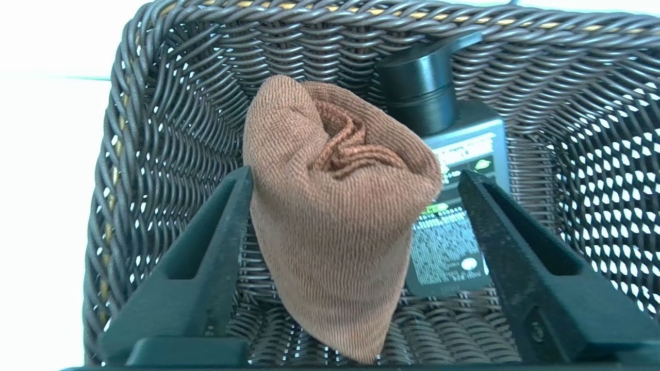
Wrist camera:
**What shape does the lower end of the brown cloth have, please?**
It tapers to a point.

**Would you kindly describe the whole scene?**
A rolled or folded brown ribbed cloth sits between two dark gripper fingers inside a dark woven basket. Behind it is a dark bottle with a black pump top and a printed label. The area outside the basket is bright white.

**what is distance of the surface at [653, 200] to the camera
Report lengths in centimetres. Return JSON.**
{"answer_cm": 18.5}

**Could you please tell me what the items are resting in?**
A dark woven basket.

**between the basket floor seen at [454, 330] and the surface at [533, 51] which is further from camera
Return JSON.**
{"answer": "basket floor seen at [454, 330]"}

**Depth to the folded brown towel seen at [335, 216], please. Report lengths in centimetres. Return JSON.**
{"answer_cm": 13.4}

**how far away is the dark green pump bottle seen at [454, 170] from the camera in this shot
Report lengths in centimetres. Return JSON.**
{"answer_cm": 15.4}

